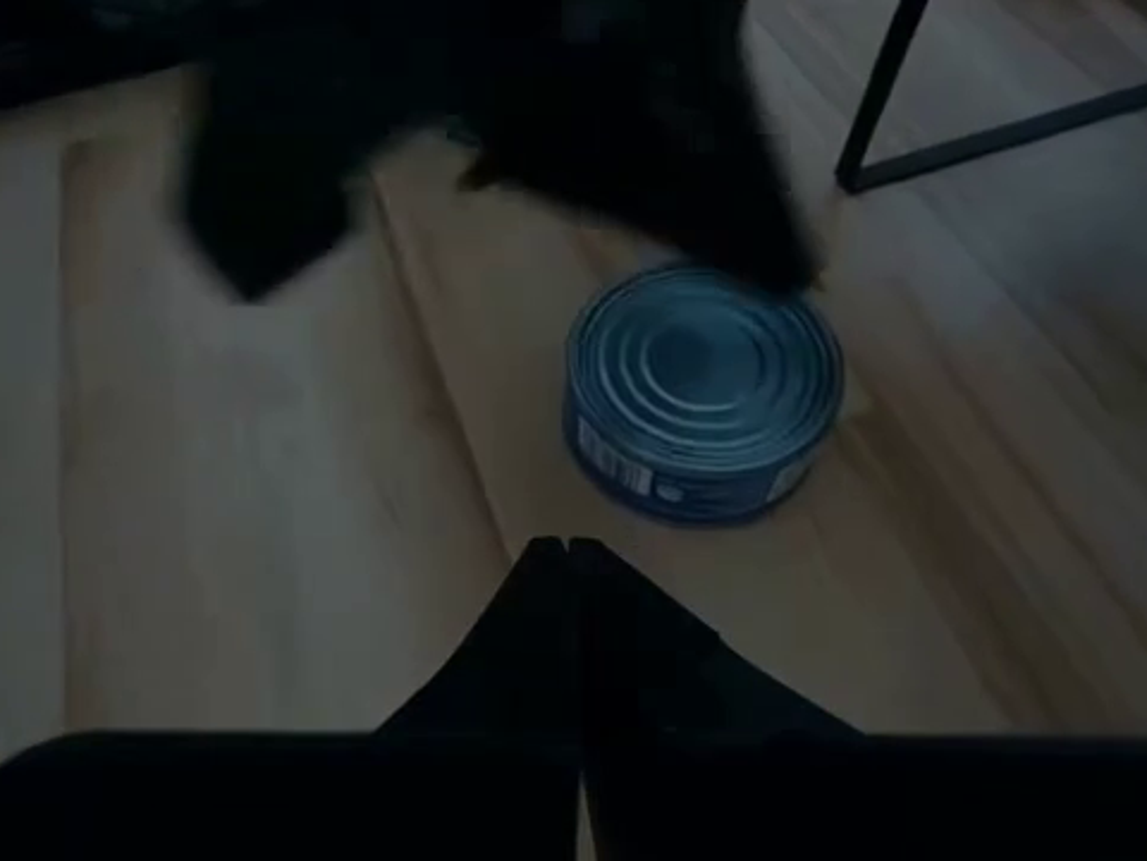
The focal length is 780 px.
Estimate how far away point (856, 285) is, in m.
0.293
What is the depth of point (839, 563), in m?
0.235
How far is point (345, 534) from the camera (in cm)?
25.1
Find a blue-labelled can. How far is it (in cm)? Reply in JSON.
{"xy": [701, 391], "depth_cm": 22.5}
